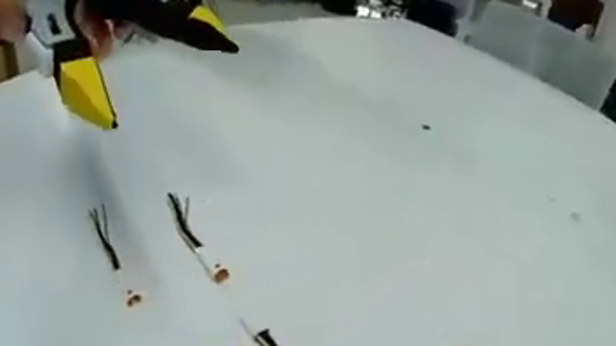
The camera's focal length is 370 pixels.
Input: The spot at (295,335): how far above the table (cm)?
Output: Its height is 0.0cm.
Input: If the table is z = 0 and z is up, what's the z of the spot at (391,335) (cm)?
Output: It's 0.0cm up.
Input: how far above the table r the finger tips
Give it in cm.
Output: The drop is 7.3cm.
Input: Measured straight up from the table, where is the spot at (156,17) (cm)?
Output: Its height is 13.3cm.
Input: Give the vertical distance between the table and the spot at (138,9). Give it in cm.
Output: Its height is 14.0cm.
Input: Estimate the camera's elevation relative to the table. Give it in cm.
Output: The camera is at 19.2cm.
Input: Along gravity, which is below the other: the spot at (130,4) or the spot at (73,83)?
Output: The spot at (73,83) is lower.
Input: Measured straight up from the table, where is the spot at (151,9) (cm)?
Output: Its height is 14.0cm.
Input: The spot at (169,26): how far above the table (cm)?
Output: Its height is 12.6cm.
